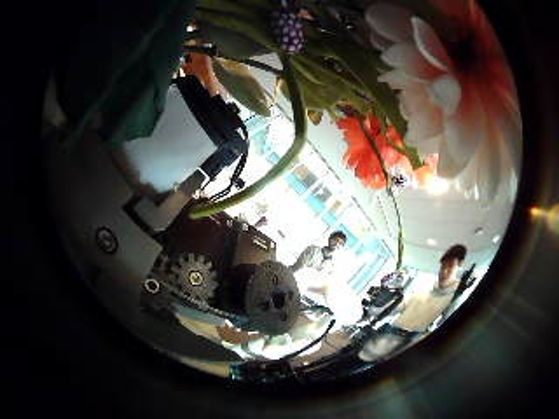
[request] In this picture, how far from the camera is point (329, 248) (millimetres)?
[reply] approx. 1057 millimetres
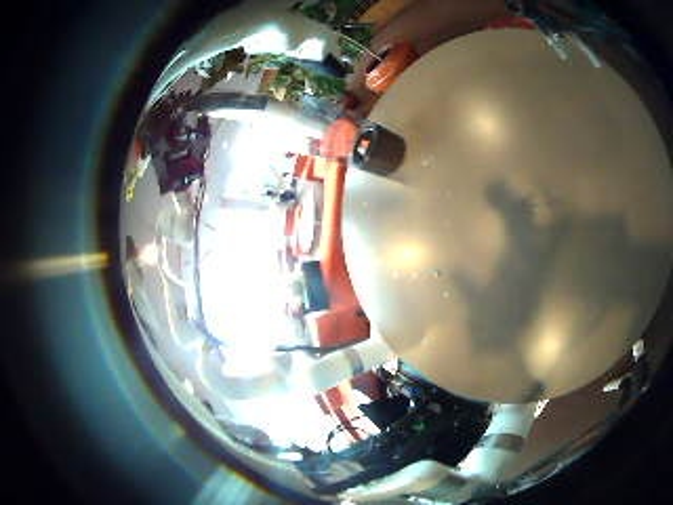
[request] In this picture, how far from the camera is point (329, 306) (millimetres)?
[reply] approx. 925 millimetres
